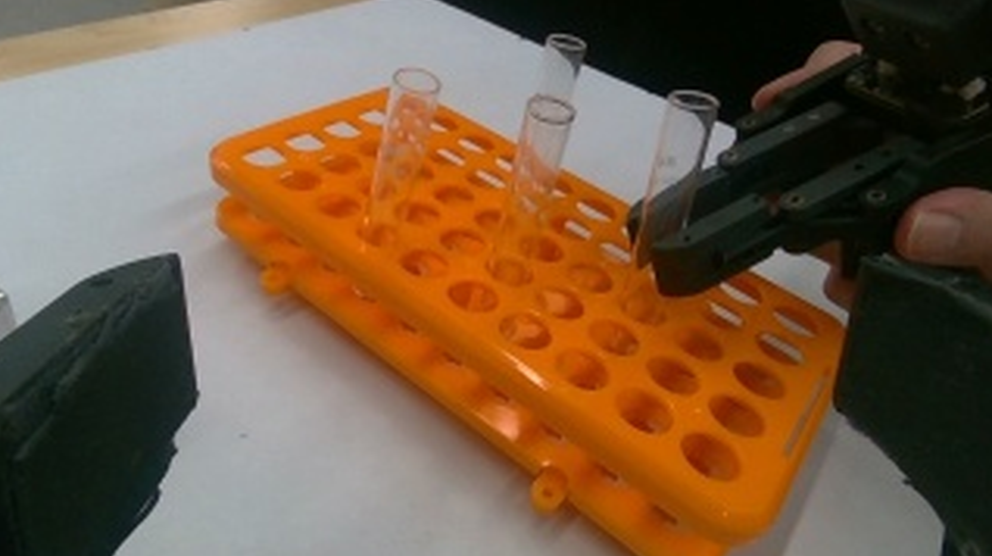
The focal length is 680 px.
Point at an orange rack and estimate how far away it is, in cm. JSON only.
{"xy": [656, 417], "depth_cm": 21.2}
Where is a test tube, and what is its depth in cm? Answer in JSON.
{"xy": [413, 89], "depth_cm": 20.7}
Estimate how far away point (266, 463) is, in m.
0.227
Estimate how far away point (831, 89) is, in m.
0.249
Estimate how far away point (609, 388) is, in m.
0.211
